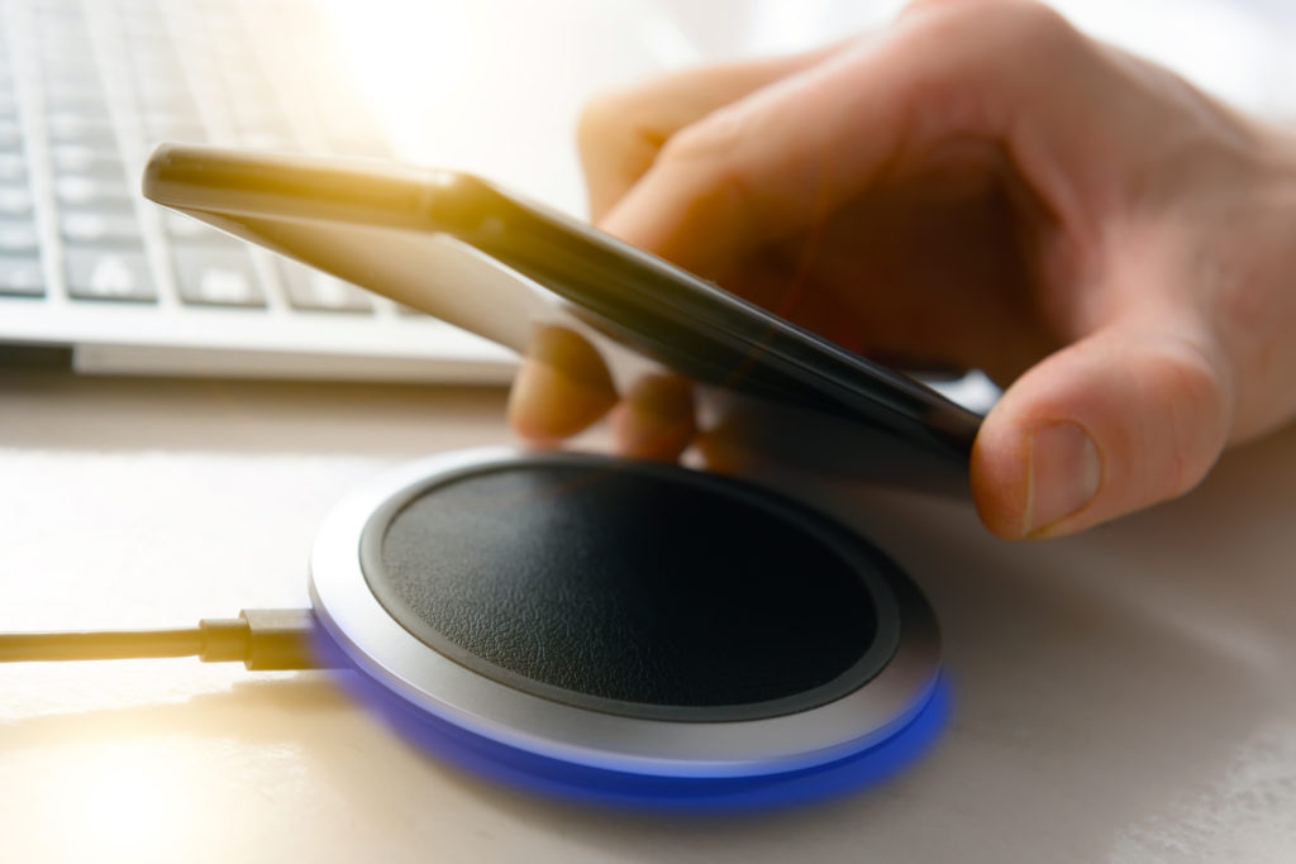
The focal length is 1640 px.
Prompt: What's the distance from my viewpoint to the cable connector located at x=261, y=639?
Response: approximately 245 mm

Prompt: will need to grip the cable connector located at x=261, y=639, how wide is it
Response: approximately 9 mm

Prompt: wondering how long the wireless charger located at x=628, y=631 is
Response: approximately 101 mm

